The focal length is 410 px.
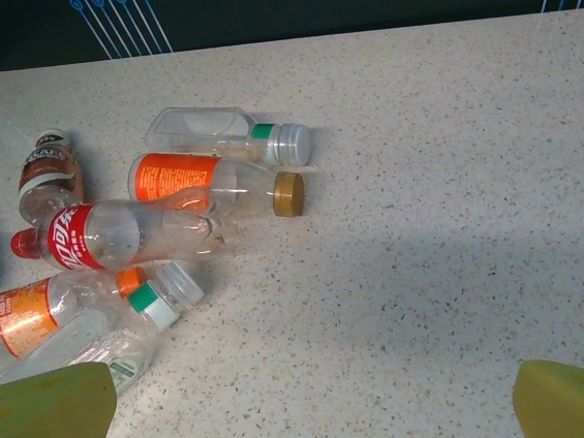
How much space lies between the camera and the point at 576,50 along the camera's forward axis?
41.5 centimetres

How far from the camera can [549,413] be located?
0.257 feet

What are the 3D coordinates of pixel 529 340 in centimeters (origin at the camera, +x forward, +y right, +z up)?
(26.7, 16.3, -8.3)

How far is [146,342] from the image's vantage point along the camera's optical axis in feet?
1.034

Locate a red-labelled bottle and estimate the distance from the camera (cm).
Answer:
(106,231), 34.6 cm

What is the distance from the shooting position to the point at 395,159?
0.389 m

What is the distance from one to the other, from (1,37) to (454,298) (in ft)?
2.538

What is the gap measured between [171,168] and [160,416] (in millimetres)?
205

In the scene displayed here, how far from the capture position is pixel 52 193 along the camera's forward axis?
40.3cm

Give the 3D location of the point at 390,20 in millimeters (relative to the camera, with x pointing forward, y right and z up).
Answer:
(520, 126, 255)

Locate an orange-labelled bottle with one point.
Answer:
[210, 183]

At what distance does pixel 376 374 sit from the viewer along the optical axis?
0.280m

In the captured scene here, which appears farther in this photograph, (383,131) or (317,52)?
(317,52)

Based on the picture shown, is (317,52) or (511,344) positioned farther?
(317,52)

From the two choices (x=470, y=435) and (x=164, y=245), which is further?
(x=164, y=245)

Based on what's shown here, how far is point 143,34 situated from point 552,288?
612 millimetres

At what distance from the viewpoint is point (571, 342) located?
0.259 m

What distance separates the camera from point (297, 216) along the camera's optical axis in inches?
14.47

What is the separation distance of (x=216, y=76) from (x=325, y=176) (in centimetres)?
24.9
